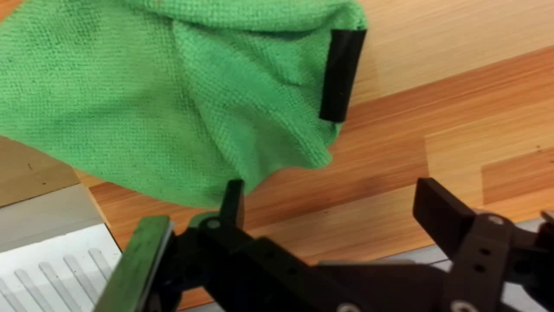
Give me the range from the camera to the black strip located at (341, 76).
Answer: 0.15m
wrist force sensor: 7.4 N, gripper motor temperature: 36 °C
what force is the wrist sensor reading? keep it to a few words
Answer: 7.4 N
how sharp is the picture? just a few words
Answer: a bit soft and blurry
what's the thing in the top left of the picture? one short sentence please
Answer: it's a green cloth, like a towel.
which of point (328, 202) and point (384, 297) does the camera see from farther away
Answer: Point (328, 202)
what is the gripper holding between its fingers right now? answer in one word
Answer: nothing
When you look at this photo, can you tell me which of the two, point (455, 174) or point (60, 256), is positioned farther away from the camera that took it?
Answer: Point (60, 256)
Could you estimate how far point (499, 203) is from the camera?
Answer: 0.21m
